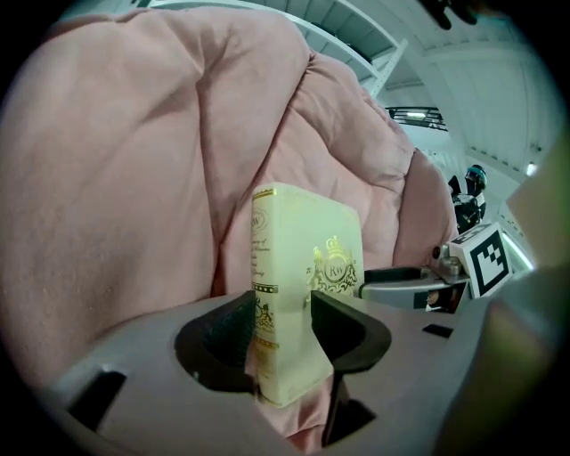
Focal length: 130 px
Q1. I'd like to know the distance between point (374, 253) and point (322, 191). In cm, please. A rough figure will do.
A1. 18 cm

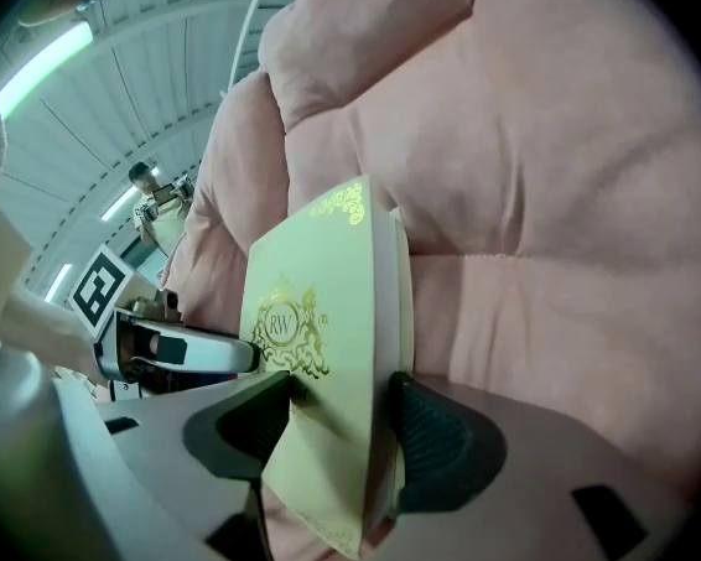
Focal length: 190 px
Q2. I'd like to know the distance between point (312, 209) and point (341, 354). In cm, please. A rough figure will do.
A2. 9 cm

